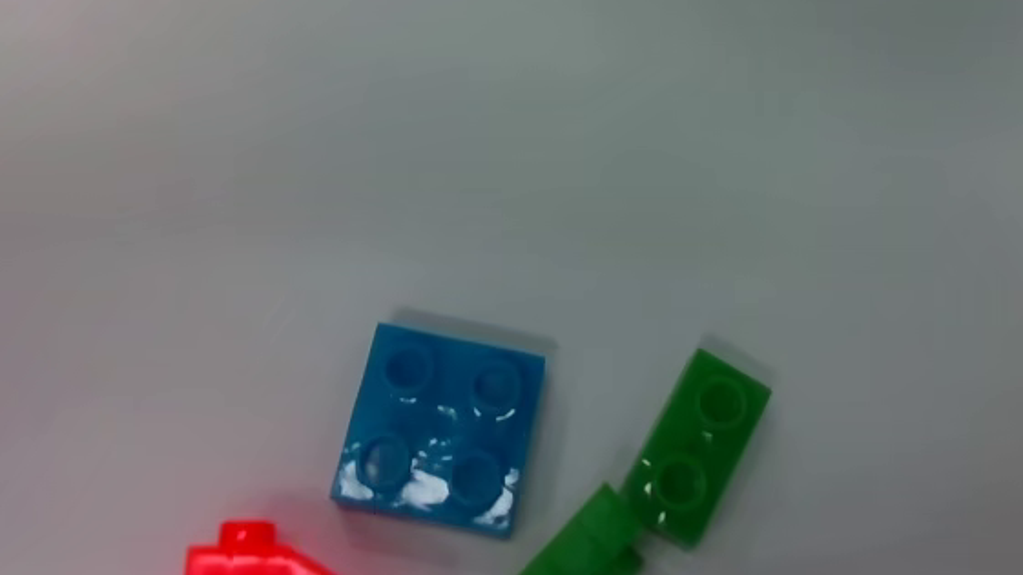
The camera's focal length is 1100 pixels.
[request] Estimate the physical length of the green block @ [675, 486] from the picture. Use cm. Write numbers in words.
[reply] three centimetres
[request] need width of the blue block @ [444, 409]
Use cm. Write numbers in words.
[reply] three centimetres
[request] Let me know the depth of the green block @ [675, 486]. Use cm. Write numbers in words.
[reply] nineteen centimetres
[request] Depth to the blue block @ [444, 409], please. Use cm. Write numbers in words.
[reply] nineteen centimetres
[request] Is the green block @ [675, 486] small enough across to fit a 3 centimetres opening? Yes or no?
[reply] yes
